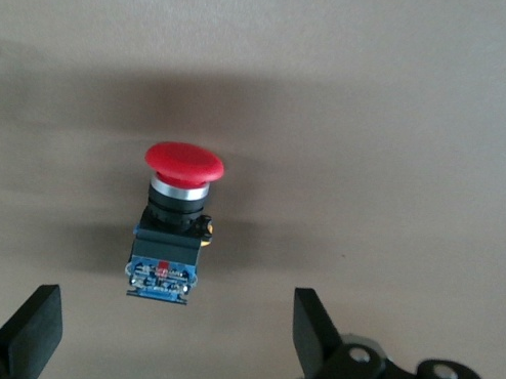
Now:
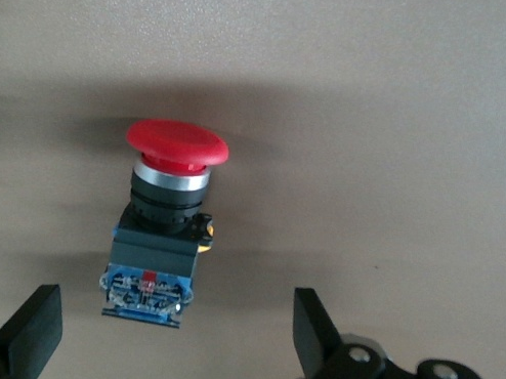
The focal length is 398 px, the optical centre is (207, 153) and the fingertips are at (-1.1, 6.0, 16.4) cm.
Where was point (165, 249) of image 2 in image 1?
[176, 244]
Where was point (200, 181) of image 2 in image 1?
[202, 192]
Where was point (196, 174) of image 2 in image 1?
[199, 187]
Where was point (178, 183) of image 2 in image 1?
[185, 194]
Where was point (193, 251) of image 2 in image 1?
[197, 245]
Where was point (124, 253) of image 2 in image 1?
[144, 247]
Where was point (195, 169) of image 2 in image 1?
[198, 183]
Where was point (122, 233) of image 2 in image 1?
[142, 232]
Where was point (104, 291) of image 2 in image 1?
[129, 276]
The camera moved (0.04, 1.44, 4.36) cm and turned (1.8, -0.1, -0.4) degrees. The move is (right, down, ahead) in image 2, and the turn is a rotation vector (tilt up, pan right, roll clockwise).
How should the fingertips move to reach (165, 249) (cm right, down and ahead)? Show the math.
In image 1: (176, 244)
Lens distortion: small, but the parallax is too slight for a reliable depth
Depth by eye: about 15.2 cm
Right of the camera = (x - centre x) * depth / focal length = (165 - 207) * 15.2 / 398 = -1.6 cm
Down from the camera = (y - centre y) * depth / focal length = (249 - 153) * 15.2 / 398 = 3.7 cm
Offset = (right, down, depth) - fingertips = (-1.6, 3.7, 15.2) - (-1.1, 6.0, 16.4) = (-0.5, -2.3, -1.2) cm
Is that point where the fingertips would close? no
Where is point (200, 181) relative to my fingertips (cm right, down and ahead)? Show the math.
In image 1: (202, 192)
Lens distortion: small
Corrected for the turn = (202, 192) rotated by (-1.8, 0.1, 0.4) degrees = (202, 205)
Parallax in y = 205 - 181 = 24 px
Pixels from centre = 205 - 153 = 52 px
Depth = (focal length * move down - pixels from centre * move ahead) / parallax = (398 * 1.44 - 52 * 4.36) / 24 = (573.12 - 226.72) / 24 = 346.4 / 24 = 14.4 cm
Right of the camera = (x - centre x) * depth / focal length = (200 - 207) * 14.4 / 398 = -0.3 cm
Down from the camera = (y - centre y) * depth / focal length = (181 - 153) * 14.4 / 398 = 1.0 cm
Offset = (right, down, depth) - fingertips = (-0.3, 1.0, 14.4) - (-1.1, 6.0, 16.4) = (0.8, -5.0, -2.0) cm
Is that point where the fingertips would close? no
